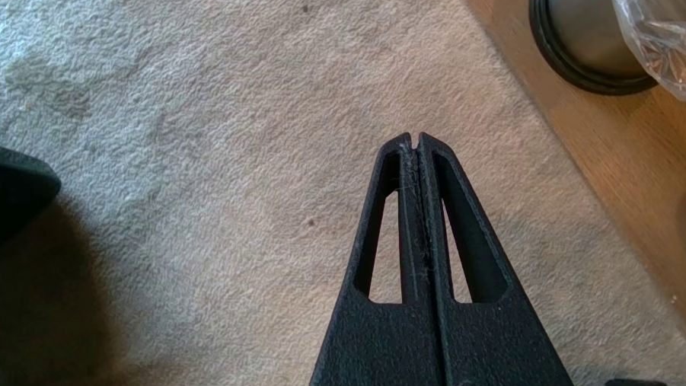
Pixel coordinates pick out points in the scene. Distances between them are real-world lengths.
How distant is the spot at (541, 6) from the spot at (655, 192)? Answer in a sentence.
As the crow flies, the spot at (655, 192) to the spot at (541, 6) is 0.294 m.
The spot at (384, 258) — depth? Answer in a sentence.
The estimated depth of the spot at (384, 258) from the camera is 0.625 m.
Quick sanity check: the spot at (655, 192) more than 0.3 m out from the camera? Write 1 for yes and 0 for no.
1
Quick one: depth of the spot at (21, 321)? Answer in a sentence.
The spot at (21, 321) has a depth from the camera of 0.676 m.
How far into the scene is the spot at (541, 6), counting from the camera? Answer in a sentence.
The spot at (541, 6) lies at roughly 0.640 m from the camera.
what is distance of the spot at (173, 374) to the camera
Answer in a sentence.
Relative to the camera, the spot at (173, 374) sits at a depth of 0.663 m.
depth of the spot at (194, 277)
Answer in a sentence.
The camera sees the spot at (194, 277) at a depth of 0.665 m.
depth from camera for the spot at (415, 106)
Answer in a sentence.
The spot at (415, 106) lies at roughly 0.659 m from the camera.
